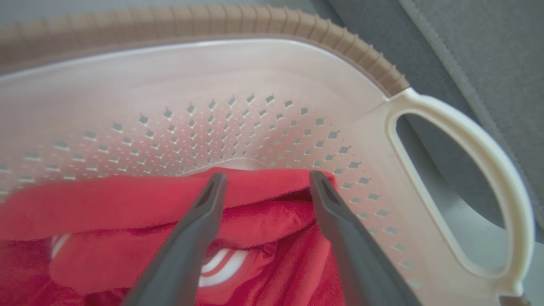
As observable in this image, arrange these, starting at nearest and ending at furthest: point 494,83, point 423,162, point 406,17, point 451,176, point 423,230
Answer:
point 423,230 → point 494,83 → point 406,17 → point 451,176 → point 423,162

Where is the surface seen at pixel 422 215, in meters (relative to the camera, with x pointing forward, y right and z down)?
(0.115, 0.085, 0.031)

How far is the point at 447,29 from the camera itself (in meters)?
0.176

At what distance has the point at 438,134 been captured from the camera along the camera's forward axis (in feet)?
0.722

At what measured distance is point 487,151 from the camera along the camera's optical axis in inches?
2.95

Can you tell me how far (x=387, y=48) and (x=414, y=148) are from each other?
125 millimetres

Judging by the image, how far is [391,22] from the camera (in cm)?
21.1

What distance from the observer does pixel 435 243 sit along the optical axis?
0.114m

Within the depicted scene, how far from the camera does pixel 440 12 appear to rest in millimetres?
176

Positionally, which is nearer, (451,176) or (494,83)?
(494,83)

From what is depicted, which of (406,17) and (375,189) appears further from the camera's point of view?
(406,17)

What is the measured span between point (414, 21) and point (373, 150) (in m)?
0.168

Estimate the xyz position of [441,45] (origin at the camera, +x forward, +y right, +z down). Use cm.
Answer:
(18.5, 15.8, -10.9)

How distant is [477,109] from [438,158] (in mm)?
67

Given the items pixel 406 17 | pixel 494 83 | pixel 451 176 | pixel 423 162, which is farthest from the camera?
pixel 423 162

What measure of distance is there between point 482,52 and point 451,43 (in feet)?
0.085

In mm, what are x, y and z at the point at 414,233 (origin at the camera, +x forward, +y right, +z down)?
(123, 86, 44)

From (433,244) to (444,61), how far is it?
0.574ft

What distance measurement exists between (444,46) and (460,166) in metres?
0.122

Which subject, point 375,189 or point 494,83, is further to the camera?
point 494,83

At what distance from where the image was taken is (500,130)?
175 mm

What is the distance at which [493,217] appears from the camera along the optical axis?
0.208m

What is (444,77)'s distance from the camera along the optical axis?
19.4 centimetres
